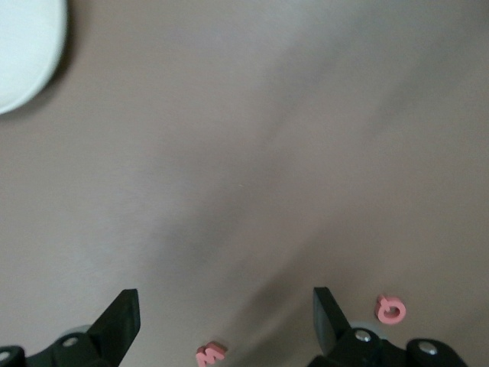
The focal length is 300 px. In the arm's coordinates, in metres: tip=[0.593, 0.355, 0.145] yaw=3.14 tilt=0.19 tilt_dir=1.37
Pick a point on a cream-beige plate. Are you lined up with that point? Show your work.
Cream-beige plate: pixel (23, 47)
Where the gripper would land: (239, 199)
Gap right in the image ≈ -0.186 m
Gap up in the image ≈ 0.147 m
Image right, in the arm's axes = (cos(yaw), sin(yaw)) = (cos(3.14), sin(3.14)) = (-1.000, 0.002)
Image up, in the arm's axes = (-sin(yaw), cos(yaw)) = (-0.002, -1.000)
Move = gap right × image right + gap up × image up = -0.186 × (-1.000, 0.002) + 0.147 × (-0.002, -1.000) = (0.186, -0.147) m
Goal = tip + move = (0.593, 0.355) + (0.186, -0.147) = (0.779, 0.208) m
Length of the move = √(0.186² + (-0.147)²) = 0.237 m
Lined up (within 0.02 m)? 0.237 ≥ 0.02, so no
